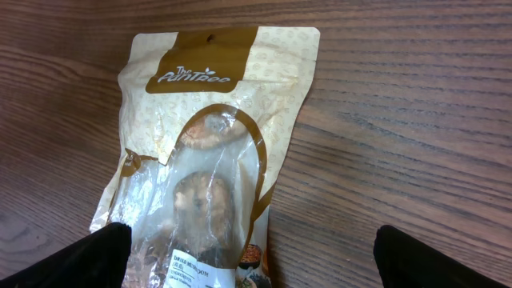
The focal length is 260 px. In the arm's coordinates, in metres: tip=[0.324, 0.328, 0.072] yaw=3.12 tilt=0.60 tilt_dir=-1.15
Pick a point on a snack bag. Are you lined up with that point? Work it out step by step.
Snack bag: pixel (216, 83)
Spot straight below the gripper: (287, 208)
Gap right in the image: about -0.044 m
Gap up in the image: about 0.082 m
Image right, in the arm's axes = (cos(yaw), sin(yaw)) = (cos(3.12), sin(3.12)) = (-1.000, 0.022)
Image up, in the arm's axes = (-sin(yaw), cos(yaw)) = (-0.022, -1.000)
Move = gap right * image right + gap up * image up = -0.044 * (-1.000, 0.022) + 0.082 * (-0.022, -1.000) = (0.042, -0.083) m
New position = tip + move = (0.324, 0.328) + (0.042, -0.083) = (0.366, 0.245) m
Distance to move = sqrt(0.042^2 + (-0.083)^2) = 0.093 m
Lined up (within 0.02 m)? 0.093 >= 0.02, so no
